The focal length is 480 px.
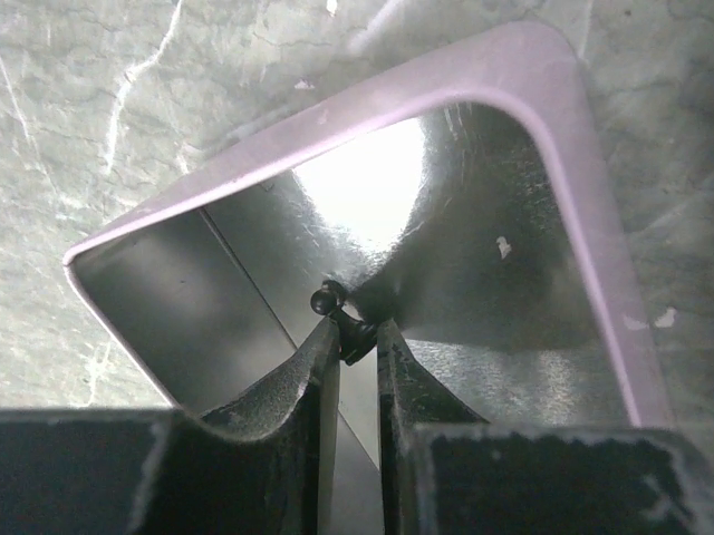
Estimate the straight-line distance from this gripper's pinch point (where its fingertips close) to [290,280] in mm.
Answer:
28

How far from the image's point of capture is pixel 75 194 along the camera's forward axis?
0.184 m

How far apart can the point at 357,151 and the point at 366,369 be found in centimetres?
7.8

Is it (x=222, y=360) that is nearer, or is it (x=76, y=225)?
(x=222, y=360)

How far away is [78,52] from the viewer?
145 millimetres

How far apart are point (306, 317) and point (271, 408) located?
8.4 cm

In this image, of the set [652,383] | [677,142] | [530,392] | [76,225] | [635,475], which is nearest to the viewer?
[635,475]

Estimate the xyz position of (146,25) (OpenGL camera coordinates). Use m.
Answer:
(-0.056, 0.065, -0.130)

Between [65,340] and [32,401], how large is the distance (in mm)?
109

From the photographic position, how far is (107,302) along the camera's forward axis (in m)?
0.117

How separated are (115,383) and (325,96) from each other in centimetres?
21.4

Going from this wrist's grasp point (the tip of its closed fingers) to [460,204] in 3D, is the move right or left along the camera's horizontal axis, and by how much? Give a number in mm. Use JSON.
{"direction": "right", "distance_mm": 24}

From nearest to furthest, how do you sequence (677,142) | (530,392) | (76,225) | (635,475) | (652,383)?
(635,475), (677,142), (652,383), (530,392), (76,225)

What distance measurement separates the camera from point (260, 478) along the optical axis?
0.050 metres

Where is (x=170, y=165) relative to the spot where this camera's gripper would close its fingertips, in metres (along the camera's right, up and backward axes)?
(-0.061, 0.051, -0.007)

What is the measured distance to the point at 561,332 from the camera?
12.6cm

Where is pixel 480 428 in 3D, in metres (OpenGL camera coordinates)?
(0.009, -0.011, -0.033)

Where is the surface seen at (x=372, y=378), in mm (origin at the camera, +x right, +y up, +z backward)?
(5, -38, -167)

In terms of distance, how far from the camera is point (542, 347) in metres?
0.131

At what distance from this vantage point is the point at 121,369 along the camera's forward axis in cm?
25.1

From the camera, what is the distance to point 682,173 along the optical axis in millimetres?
97

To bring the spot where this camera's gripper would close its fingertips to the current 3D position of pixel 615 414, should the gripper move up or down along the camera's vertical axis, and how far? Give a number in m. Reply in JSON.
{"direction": "down", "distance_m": 0.024}

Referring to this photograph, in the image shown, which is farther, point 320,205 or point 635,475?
point 320,205

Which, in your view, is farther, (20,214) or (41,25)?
(20,214)

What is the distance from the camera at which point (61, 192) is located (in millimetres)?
186

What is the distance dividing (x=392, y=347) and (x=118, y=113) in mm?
112

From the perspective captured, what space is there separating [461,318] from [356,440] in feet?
0.247
